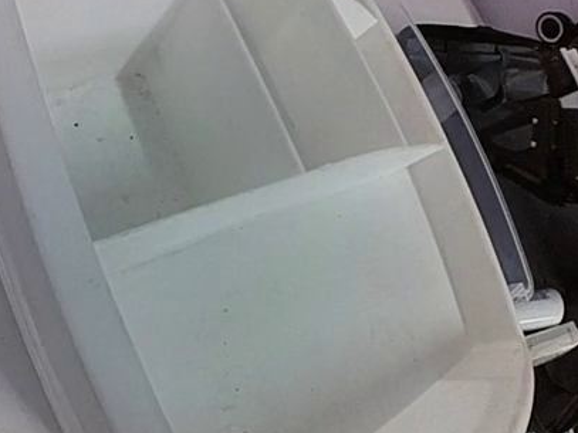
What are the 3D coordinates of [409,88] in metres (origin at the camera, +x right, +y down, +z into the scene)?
(0.053, -0.055, 0.202)

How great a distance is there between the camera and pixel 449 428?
165mm

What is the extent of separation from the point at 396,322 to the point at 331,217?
0.164ft

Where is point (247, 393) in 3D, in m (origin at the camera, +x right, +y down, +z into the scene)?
(-0.013, 0.060, 0.156)

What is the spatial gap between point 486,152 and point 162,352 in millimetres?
376

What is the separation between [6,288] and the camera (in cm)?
27.5

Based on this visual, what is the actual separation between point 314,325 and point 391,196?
6.5 cm

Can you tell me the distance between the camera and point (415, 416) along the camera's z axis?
0.17 m

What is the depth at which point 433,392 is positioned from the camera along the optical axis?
186mm

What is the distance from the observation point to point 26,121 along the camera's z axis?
0.269 feet

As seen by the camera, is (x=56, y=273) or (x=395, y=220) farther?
(x=395, y=220)

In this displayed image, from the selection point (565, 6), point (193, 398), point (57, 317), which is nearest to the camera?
point (57, 317)

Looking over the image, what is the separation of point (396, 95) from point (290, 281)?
9.3 cm

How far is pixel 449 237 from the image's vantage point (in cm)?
20.4

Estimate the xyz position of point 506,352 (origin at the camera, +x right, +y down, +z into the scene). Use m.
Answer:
(0.096, 0.058, 0.193)

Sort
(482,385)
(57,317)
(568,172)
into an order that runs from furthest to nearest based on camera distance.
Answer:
(568,172) → (482,385) → (57,317)

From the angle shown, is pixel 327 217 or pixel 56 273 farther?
pixel 327 217

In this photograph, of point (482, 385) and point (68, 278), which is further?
point (482, 385)

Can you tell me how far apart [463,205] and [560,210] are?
54.9 cm

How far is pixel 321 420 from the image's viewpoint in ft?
0.54

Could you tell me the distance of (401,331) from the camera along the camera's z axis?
189mm

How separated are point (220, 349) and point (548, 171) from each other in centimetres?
36.1

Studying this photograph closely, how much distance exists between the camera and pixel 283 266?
0.572 ft
